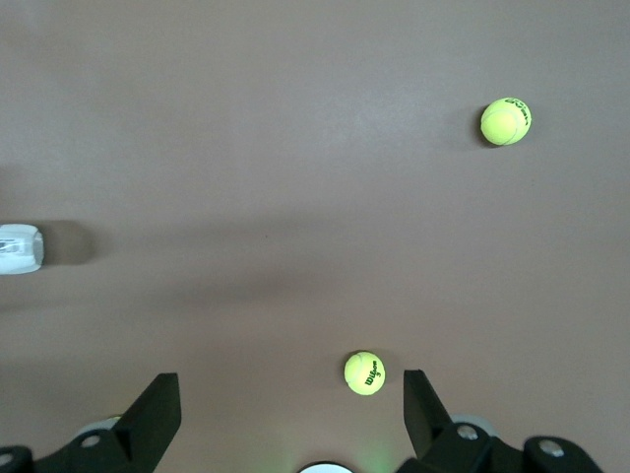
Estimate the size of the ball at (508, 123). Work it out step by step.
Physical span ≈ 6.5 cm
Edges: (490, 105), (522, 137)
Apparent span = √((522 − 490)² + (137 − 105)²) = 45 px
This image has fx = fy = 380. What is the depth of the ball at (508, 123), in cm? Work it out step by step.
Distance = focal length × physical span / apparent span = 380 × 6.5 / 45 = 54.9 cm
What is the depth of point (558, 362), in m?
0.670
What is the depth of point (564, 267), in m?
0.635
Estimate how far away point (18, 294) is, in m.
0.660
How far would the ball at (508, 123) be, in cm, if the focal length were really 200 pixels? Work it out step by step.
Distance = focal length × physical span / apparent span = 200 × 6.5 / 45 = 28.9 cm
